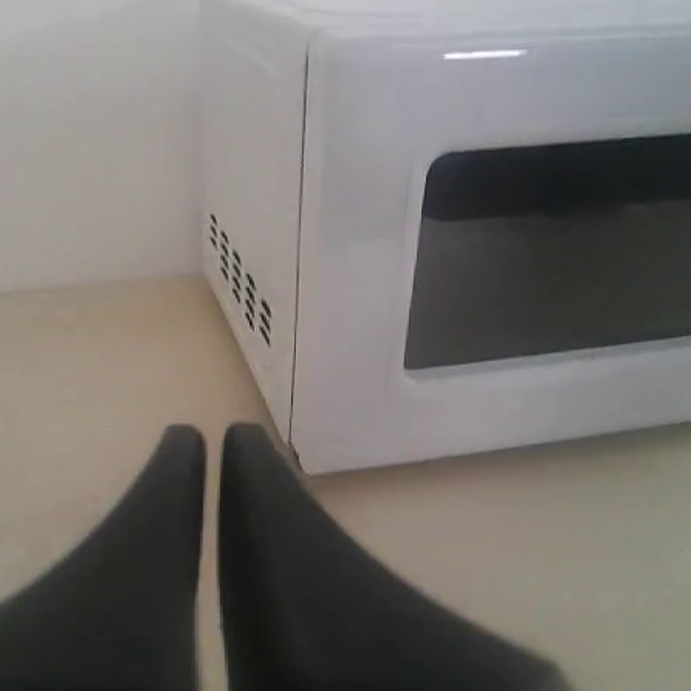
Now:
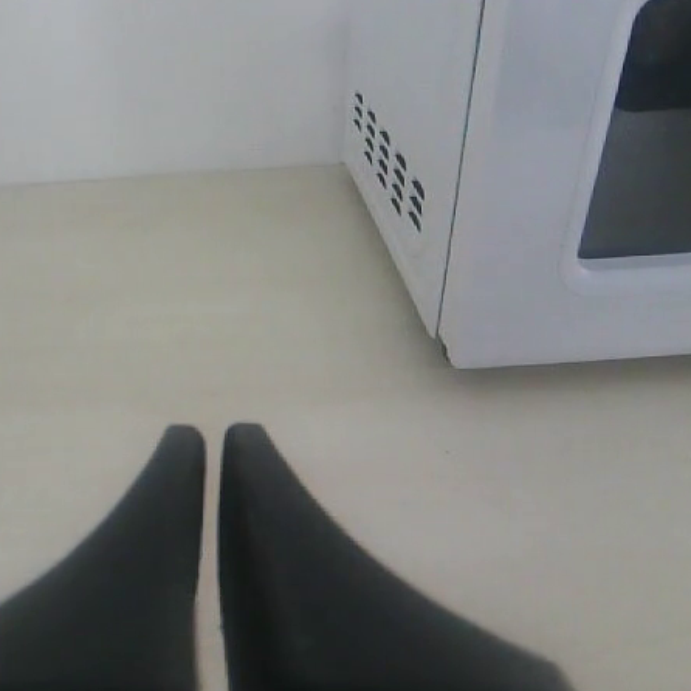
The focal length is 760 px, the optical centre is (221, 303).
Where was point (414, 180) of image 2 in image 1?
[262, 299]
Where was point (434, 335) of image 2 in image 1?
[287, 442]
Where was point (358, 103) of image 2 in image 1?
[213, 223]
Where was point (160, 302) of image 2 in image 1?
[25, 423]
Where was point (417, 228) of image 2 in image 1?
[268, 344]
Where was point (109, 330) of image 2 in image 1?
out of view
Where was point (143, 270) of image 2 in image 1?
[7, 390]
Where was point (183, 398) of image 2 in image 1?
[48, 524]
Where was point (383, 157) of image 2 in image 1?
[236, 275]
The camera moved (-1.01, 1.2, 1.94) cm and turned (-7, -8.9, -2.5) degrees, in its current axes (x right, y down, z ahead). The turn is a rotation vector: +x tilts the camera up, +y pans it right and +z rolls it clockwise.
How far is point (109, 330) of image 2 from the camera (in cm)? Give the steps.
In image 1: out of view, so can't triangulate
Depth ≈ 46.7 cm
